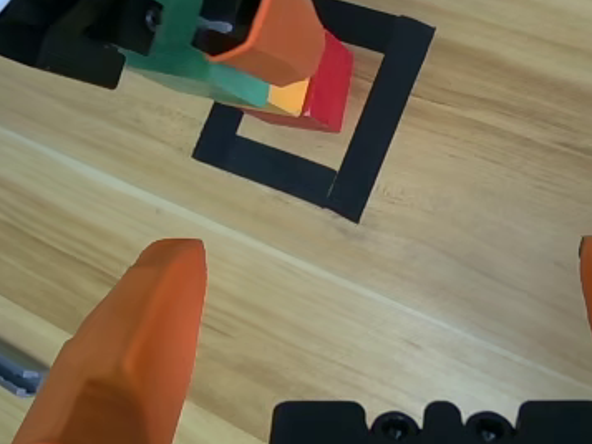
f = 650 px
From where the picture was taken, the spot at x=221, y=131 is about 0.352 m away.
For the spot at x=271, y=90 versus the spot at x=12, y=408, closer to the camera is the spot at x=271, y=90.
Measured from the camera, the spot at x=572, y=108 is 0.280 m away.
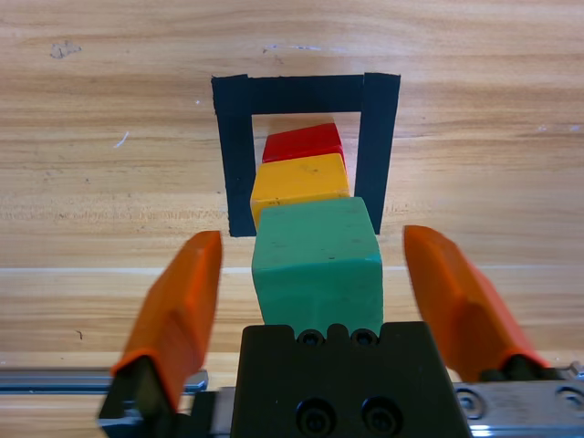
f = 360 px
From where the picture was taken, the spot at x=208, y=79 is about 0.195 m away.
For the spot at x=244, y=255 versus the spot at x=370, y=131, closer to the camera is the spot at x=370, y=131.
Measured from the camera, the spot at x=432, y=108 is 0.201 m away.
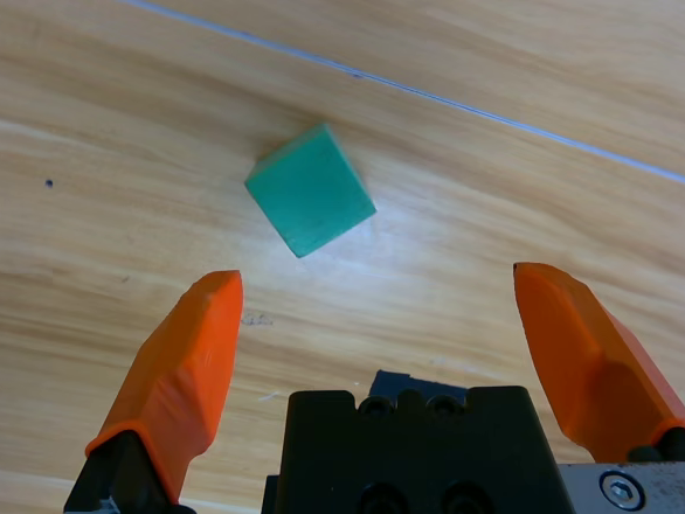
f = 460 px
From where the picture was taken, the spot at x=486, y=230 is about 0.242 m away.
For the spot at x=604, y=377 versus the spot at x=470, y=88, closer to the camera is the spot at x=604, y=377.
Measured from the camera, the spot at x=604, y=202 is 0.239 m away.
